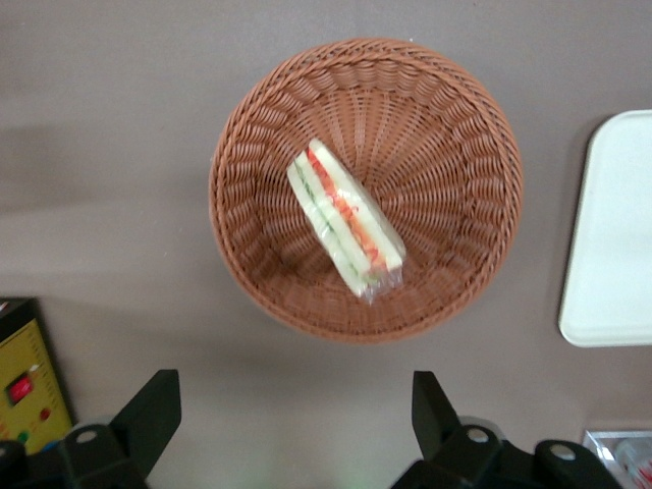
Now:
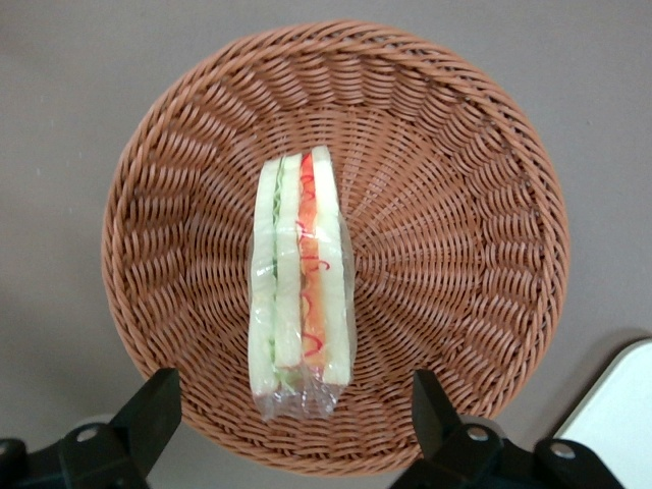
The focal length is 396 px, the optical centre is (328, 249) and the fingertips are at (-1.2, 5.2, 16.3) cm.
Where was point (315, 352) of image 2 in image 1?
[376, 257]
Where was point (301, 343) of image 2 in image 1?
[366, 257]
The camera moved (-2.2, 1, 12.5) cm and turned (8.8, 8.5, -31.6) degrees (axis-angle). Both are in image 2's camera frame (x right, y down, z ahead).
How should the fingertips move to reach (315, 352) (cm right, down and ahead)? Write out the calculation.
In image 1: (376, 257)
Lens distortion: small
Without the rotation = (376, 257) rotated by (-8.8, -8.5, 31.6) degrees = (292, 324)
Parallax in y = 324 − 352 = -28 px
Pixels from centre = 324 − 249 = 75 px
Depth = (focal length × move down − pixels from centre × move ahead) / parallax = (396 × 1 − 75 × 12.5) / (-28) = (396 − 937.5) / (-28) = -541.5 / (-28) = 19.3 cm
Right of the camera = (x − centre x) × depth / focal length = (315 − 328) × 19.3 / 396 = -0.6 cm
Down from the camera = (y − centre y) × depth / focal length = (352 − 249) × 19.3 / 396 = 5.0 cm
From the fingertips = (right, down, depth) − fingertips = (-0.6, 5.0, 19.3) − (-1.2, 5.2, 16.3) = (0.6, -0.2, 3.0) cm
If I closed now, would that point be between the fingertips? no
